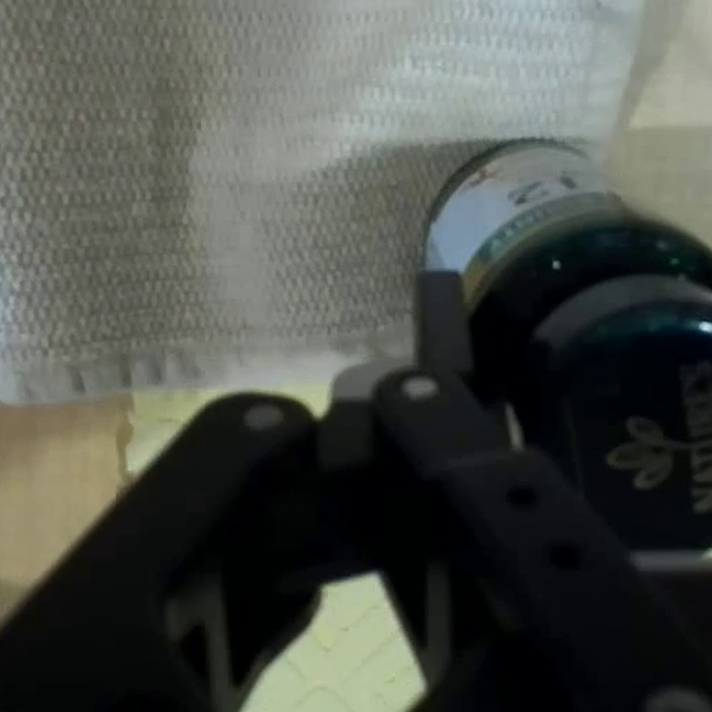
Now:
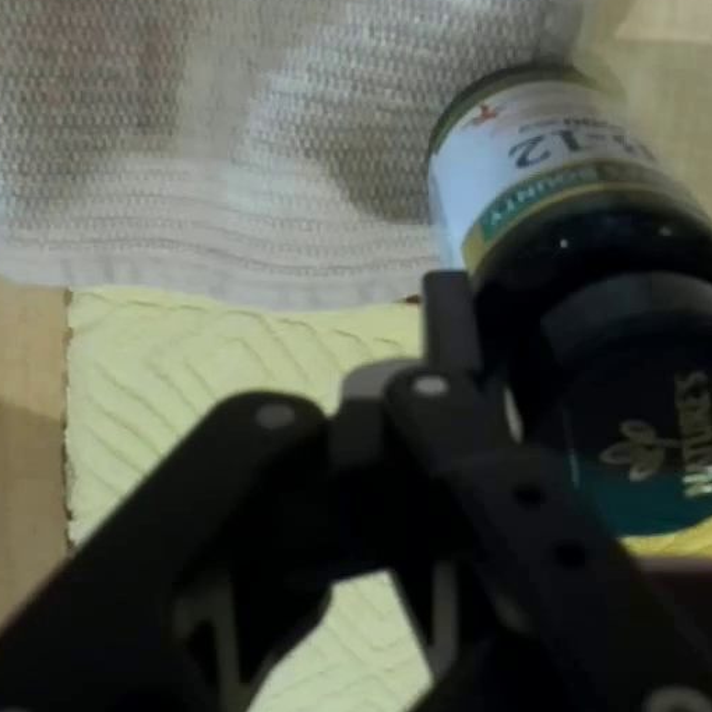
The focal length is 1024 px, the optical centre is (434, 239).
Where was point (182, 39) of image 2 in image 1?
[198, 103]
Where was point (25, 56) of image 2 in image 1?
[27, 130]
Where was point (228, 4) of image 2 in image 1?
[248, 60]
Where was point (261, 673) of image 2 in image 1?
on the gripper
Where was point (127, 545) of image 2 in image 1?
on the gripper
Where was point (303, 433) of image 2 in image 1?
on the gripper
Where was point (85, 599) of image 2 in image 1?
on the gripper
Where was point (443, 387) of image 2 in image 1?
on the gripper
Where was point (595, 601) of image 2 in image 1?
on the gripper
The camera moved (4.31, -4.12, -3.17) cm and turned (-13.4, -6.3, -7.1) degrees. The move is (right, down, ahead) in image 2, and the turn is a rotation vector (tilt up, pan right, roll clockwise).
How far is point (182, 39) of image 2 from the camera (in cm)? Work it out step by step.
Match in image 1: (198, 103)
Lens distortion: small
With the camera's turn undone = (198, 103) rotated by (13.4, 6.3, 7.1) degrees = (338, -171)
Shift in y = -171 − 39 = -210 px
Pixels from centre = -171 − 239 = -410 px
Depth = (focal length × move down − pixels from centre × move ahead) ÷ shift = (1024 × (-4.12) − (-410) × (-3.17)) ÷ (-210) = (-4218.88 − 1299.7) ÷ (-210) = -5518.58 ÷ (-210) = 26.3 cm
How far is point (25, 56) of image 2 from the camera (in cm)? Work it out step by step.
Match in image 1: (27, 130)
Lens distortion: small
With the camera's turn undone = (27, 130) rotated by (13.4, 6.3, 7.1) degrees = (165, -159)
Shift in y = -159 − 56 = -215 px
Pixels from centre = -159 − 239 = -398 px
Depth = (focal length × move down − pixels from centre × move ahead) ÷ shift = (1024 × (-4.12) − (-398) × (-3.17)) ÷ (-215) = (-4218.88 − 1261.66) ÷ (-215) = -5480.54 ÷ (-215) = 25.5 cm
